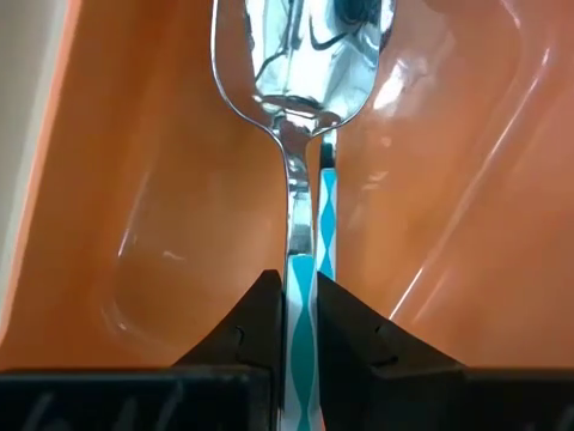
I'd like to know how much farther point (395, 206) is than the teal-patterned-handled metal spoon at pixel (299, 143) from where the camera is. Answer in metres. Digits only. 0.045
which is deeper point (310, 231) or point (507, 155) point (507, 155)
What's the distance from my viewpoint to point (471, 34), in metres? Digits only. 0.126
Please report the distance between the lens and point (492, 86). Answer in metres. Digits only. 0.131
